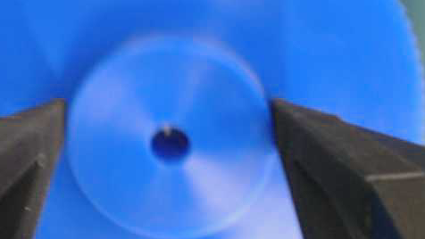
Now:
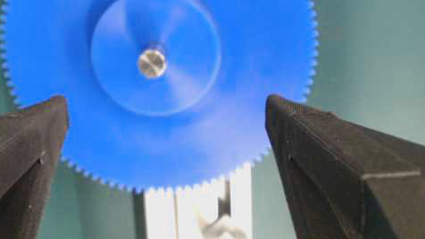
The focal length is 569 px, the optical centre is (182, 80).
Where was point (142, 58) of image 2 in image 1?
moved
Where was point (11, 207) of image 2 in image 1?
on the gripper
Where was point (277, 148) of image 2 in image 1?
on the gripper
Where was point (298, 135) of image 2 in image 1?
on the gripper
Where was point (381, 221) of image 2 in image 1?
on the gripper
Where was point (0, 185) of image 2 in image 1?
on the gripper
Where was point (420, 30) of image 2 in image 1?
out of view
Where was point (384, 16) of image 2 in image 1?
out of view
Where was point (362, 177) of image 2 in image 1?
on the gripper
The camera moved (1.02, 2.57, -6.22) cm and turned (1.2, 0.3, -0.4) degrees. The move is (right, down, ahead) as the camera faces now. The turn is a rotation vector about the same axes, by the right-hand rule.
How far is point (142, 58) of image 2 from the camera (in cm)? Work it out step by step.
In image 1: it moved, so can't triangulate
Depth by eye ≈ 24.7 cm
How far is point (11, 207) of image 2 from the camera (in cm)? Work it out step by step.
In image 1: it moves with the camera, so can't triangulate
Depth by eye ≈ 13.5 cm
